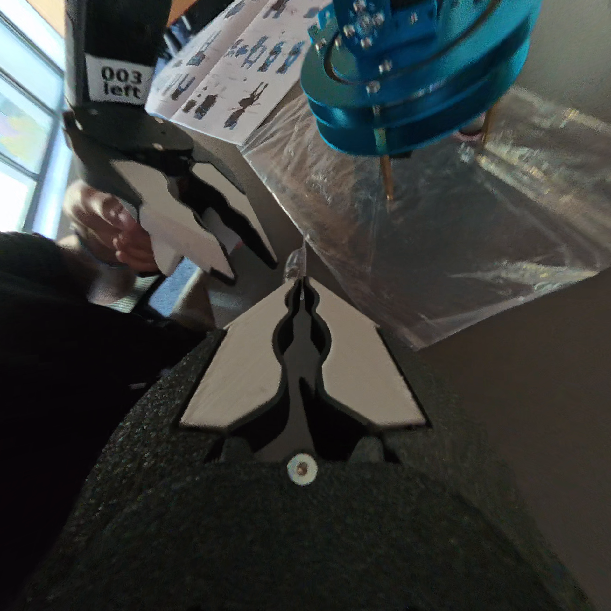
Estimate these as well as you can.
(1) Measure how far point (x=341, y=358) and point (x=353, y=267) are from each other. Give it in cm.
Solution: 11.2 centimetres.
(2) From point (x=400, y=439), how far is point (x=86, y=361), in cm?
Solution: 30.5 centimetres.
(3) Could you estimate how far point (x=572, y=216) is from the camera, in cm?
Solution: 14.0 centimetres.
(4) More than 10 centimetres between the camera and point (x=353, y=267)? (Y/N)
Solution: Y.
